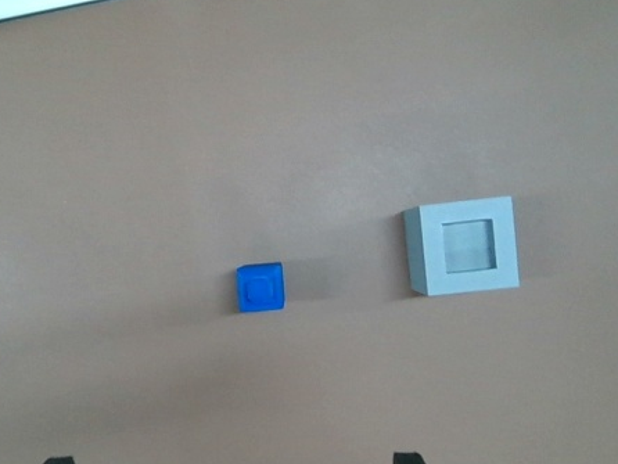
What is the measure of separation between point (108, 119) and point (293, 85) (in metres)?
0.22

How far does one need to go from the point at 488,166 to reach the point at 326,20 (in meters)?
0.25

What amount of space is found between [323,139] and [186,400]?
0.34 meters

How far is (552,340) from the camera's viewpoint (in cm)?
61.8

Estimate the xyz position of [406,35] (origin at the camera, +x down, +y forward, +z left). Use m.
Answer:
(-0.220, 0.622, -0.108)

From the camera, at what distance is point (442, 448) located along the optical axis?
61.1 cm

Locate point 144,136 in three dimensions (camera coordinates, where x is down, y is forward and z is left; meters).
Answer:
(-0.110, 0.612, 0.190)

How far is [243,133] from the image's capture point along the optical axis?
0.62 metres

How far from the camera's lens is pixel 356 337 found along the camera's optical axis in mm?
613

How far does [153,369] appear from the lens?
605mm

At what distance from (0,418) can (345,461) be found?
41.3cm

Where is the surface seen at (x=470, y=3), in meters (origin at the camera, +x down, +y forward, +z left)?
(-0.255, 0.624, -0.179)

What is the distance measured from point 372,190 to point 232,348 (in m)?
0.24

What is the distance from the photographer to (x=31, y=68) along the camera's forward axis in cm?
60.9

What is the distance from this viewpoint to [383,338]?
614 mm

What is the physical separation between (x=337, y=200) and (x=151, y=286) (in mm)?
236

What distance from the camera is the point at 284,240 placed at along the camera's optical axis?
61.5 cm

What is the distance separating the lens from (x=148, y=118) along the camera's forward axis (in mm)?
612
